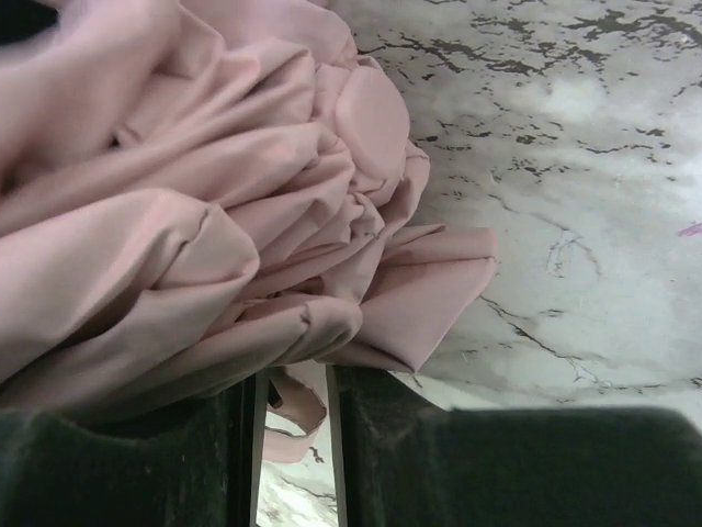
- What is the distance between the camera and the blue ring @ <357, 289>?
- not in this picture
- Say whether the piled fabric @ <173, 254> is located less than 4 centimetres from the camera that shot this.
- no
